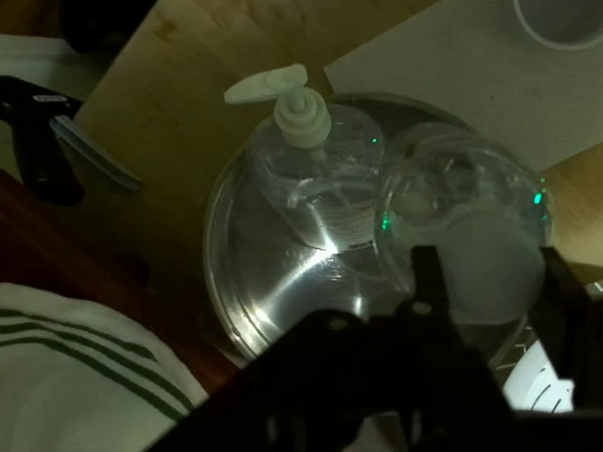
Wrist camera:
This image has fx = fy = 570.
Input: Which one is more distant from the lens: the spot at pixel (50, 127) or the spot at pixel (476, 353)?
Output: It would be the spot at pixel (50, 127).
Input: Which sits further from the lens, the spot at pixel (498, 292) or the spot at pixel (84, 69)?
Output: The farther one is the spot at pixel (84, 69).
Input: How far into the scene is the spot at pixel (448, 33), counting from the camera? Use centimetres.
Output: The spot at pixel (448, 33) sits about 48.9 cm away.
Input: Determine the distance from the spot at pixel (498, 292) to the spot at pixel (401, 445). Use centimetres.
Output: Approximately 48.2 cm.
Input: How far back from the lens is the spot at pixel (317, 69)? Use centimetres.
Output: Somewhere near 52.5 cm.
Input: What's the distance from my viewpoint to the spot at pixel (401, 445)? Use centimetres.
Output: Roughly 58.2 cm from the viewpoint.
